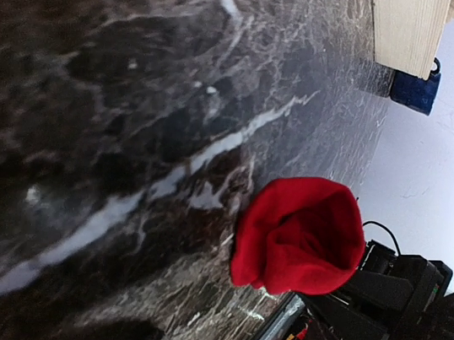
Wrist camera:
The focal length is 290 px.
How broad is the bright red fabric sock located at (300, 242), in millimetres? Around 53 mm
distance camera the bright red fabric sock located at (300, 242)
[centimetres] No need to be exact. Around 12 cm
